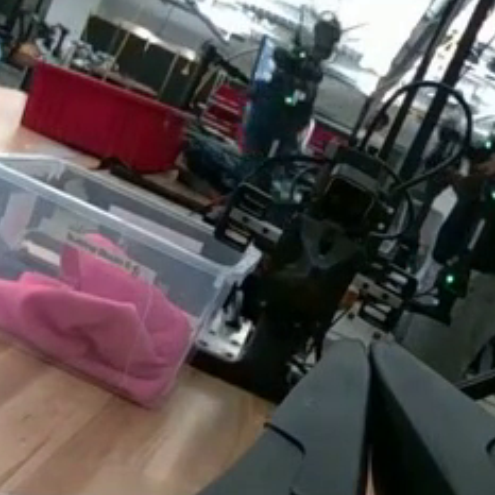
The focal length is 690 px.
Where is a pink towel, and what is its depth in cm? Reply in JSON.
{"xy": [96, 317], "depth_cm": 61.5}
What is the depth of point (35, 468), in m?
0.467
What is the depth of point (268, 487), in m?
0.062
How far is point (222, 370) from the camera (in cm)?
77.6
